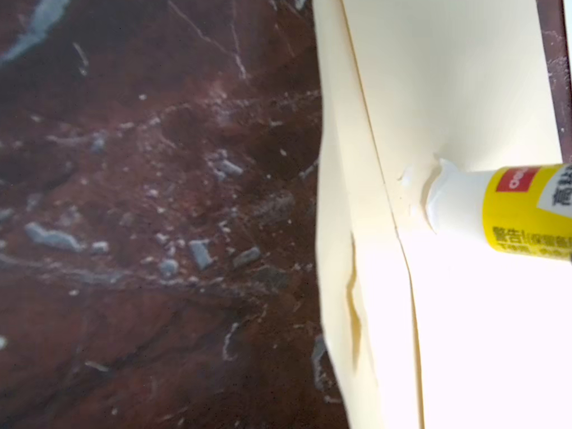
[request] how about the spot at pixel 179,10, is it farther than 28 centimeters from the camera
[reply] Nope.
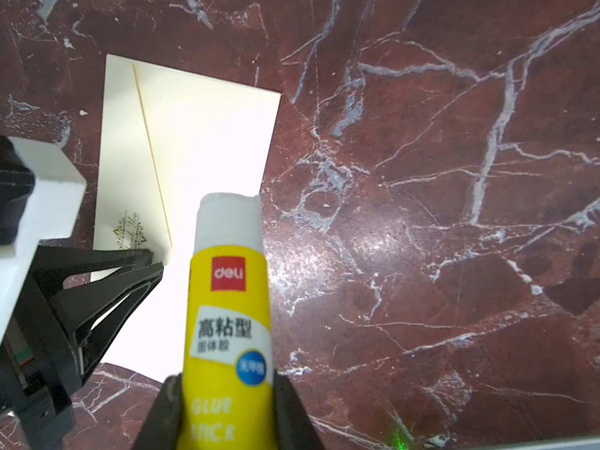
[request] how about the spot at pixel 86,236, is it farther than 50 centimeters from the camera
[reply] Nope.
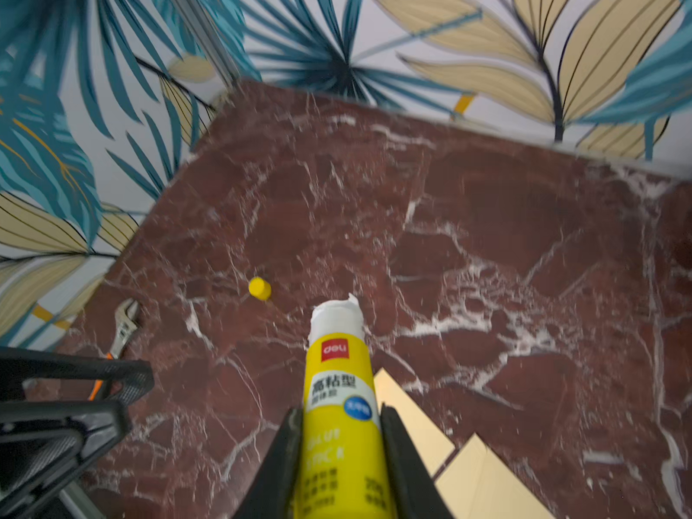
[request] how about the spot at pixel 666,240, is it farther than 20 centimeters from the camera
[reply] Yep.
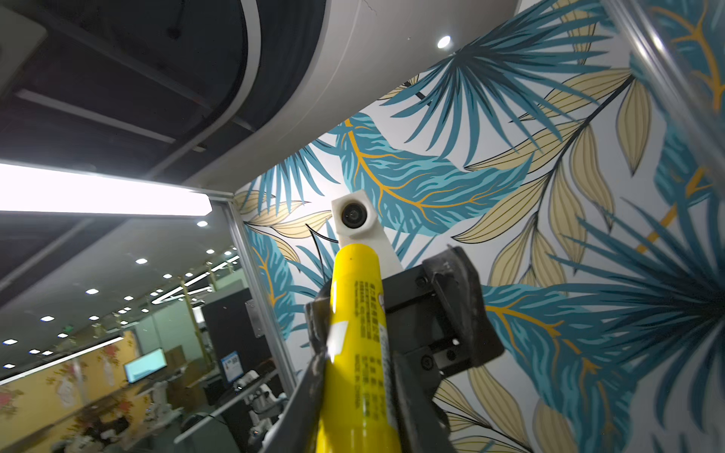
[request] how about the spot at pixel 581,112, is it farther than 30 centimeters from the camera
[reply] Yep.
